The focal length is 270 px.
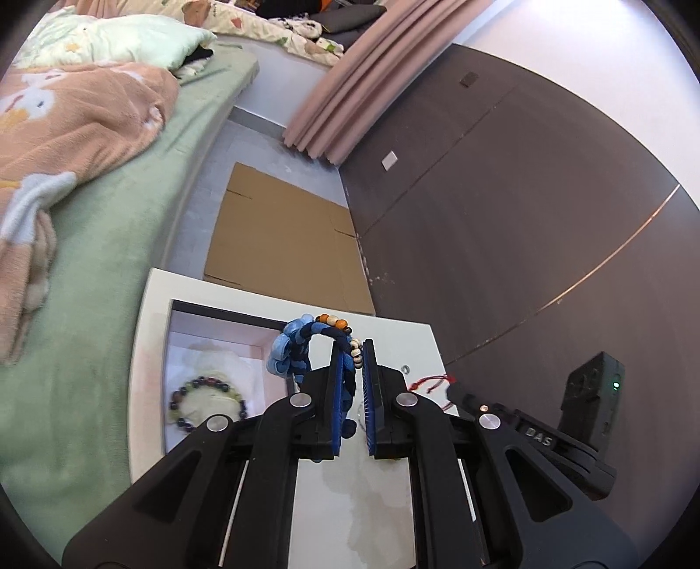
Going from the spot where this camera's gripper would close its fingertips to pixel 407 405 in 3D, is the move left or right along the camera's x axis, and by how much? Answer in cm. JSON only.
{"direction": "right", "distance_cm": 1.8}

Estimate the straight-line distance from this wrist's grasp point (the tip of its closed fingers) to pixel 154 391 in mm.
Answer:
181

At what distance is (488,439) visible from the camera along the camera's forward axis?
0.181ft

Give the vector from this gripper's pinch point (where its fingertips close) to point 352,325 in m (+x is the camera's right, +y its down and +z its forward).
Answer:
(0.004, 0.027, 0.237)

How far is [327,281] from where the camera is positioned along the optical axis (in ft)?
3.542

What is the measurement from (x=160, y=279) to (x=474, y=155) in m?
1.070

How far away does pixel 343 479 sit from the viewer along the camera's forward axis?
22.7 cm

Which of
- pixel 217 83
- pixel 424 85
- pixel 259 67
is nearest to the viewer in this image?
pixel 217 83

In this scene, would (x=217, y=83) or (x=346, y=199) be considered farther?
(x=346, y=199)

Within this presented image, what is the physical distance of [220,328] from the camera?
0.214 m

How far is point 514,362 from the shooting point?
2.069 ft

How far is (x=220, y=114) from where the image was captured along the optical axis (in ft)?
1.951

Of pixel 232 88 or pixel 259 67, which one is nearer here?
pixel 232 88

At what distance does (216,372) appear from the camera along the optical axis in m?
0.216

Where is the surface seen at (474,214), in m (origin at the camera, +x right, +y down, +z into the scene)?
(0.434, -0.232, 0.856)

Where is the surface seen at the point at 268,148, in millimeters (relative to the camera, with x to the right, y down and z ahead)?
(-480, -775, 1393)

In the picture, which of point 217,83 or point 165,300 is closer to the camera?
point 165,300

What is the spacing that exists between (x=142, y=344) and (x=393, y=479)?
12.20 inches

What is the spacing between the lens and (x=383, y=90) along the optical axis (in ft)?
4.140

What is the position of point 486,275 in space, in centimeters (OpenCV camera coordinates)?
(43.1, -1.8, 77.5)

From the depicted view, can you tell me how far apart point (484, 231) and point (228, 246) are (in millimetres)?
877

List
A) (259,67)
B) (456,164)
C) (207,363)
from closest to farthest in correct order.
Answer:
(207,363), (456,164), (259,67)

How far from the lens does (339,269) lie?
3.824 ft

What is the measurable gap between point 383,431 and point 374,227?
1.262m

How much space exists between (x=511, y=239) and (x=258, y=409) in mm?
815

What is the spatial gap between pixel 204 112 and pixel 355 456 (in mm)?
689

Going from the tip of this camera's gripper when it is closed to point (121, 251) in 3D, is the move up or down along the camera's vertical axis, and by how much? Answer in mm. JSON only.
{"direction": "up", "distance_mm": 67}
